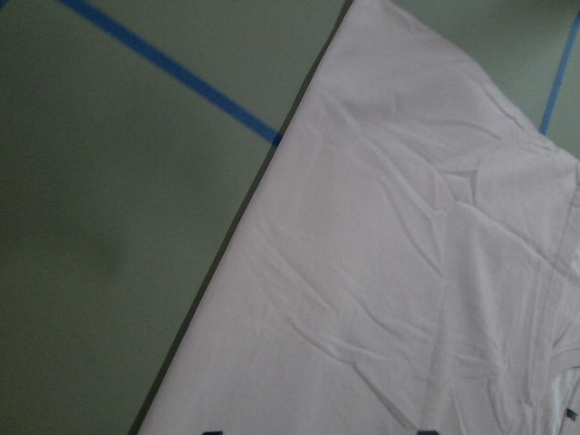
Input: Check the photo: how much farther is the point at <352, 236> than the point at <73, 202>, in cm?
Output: 7
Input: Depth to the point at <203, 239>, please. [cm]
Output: 26
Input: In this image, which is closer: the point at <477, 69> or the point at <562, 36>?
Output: point at <477, 69>
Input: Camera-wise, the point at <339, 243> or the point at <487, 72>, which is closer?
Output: point at <339, 243>
